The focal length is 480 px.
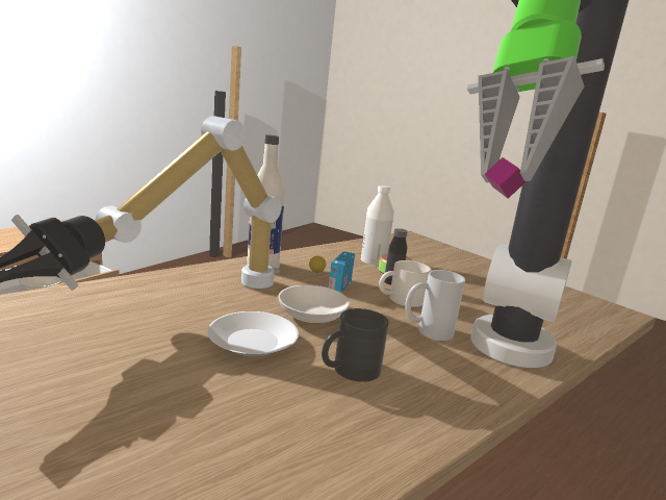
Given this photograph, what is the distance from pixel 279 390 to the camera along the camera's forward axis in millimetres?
681

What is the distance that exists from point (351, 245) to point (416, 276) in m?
0.41

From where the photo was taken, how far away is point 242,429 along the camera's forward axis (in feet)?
1.95

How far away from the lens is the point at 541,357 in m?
0.81

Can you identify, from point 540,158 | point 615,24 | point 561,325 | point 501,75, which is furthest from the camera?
point 561,325

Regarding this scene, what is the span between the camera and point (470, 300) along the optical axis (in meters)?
1.08

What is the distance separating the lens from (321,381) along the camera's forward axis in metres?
0.71

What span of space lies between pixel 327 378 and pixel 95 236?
414 mm

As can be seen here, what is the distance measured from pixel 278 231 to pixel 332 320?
0.995ft

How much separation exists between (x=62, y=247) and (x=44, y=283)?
176.1cm

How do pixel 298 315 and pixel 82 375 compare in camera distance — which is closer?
pixel 82 375

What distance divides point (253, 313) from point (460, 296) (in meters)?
0.37

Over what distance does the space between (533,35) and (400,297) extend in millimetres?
651

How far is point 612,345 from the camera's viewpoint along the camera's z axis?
0.94m

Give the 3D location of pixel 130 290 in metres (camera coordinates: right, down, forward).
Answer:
(-0.392, 0.078, 0.937)

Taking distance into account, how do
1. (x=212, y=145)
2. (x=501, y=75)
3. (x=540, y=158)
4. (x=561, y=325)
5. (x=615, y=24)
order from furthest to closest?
(x=561, y=325), (x=212, y=145), (x=615, y=24), (x=501, y=75), (x=540, y=158)

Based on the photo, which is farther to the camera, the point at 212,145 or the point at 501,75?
the point at 212,145

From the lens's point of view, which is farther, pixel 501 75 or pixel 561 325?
pixel 561 325

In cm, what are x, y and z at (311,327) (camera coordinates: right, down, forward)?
(-3.8, 14.0, 87.2)

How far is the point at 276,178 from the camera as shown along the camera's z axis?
3.493 feet

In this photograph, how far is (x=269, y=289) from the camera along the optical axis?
3.335 ft

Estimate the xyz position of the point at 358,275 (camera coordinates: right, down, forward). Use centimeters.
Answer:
(6.1, 6.1, 115.3)

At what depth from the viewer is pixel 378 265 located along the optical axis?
1240 millimetres
